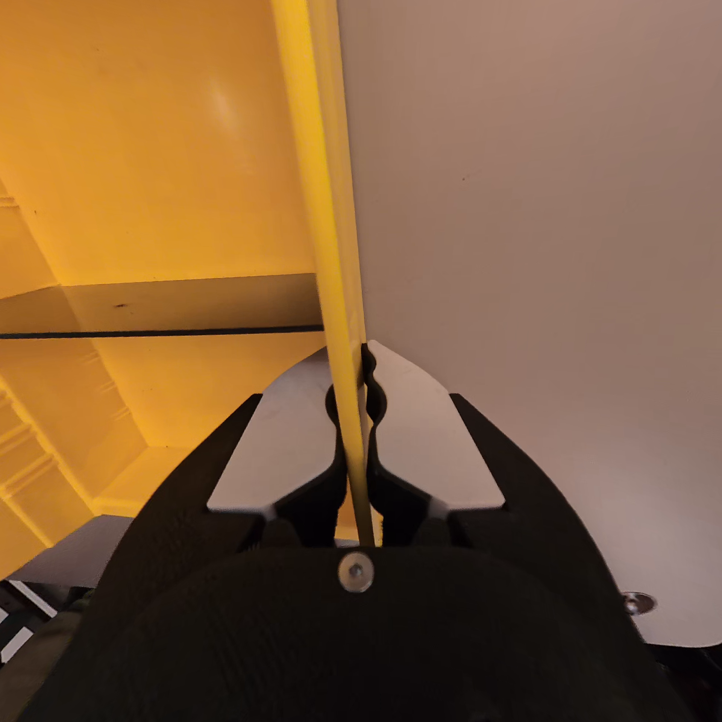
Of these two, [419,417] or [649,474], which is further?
[649,474]

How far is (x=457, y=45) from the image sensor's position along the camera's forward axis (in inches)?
4.41

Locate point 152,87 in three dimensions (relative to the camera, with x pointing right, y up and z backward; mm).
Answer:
(-88, 115, -128)

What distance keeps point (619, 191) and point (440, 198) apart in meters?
0.072

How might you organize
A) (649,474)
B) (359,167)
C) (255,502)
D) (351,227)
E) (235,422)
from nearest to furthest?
(255,502)
(235,422)
(351,227)
(359,167)
(649,474)

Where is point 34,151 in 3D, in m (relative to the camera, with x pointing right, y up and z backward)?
(-0.157, 0.101, -0.146)

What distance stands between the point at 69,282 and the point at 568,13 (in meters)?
0.264

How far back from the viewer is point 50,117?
0.453 feet

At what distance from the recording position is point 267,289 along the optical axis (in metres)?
0.141

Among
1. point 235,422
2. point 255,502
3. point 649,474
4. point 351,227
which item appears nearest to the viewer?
point 255,502

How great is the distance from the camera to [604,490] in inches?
7.86

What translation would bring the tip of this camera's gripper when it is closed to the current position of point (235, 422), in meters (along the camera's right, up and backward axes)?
(-0.034, -0.024, 0.060)

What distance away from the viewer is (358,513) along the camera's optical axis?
97mm

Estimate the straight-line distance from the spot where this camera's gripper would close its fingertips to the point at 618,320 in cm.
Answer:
12.8

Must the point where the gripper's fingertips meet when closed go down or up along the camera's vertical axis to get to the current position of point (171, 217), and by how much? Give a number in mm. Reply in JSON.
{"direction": "up", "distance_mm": 65}

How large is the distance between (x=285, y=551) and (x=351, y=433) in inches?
1.47

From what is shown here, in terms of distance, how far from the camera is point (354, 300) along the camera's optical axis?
103mm

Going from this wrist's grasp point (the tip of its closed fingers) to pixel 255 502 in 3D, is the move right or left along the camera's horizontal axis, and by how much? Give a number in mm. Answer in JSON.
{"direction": "left", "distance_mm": 21}

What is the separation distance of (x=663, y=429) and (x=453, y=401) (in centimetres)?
16.6

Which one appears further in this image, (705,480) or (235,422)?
(705,480)

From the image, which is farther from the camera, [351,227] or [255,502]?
[351,227]

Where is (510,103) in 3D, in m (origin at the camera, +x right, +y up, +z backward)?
(0.058, 0.099, -0.117)

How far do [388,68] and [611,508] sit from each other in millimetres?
281

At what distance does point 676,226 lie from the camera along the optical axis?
0.127 m

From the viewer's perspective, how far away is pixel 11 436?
0.162 metres

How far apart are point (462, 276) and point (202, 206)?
0.131m

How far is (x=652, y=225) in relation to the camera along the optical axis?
128 mm
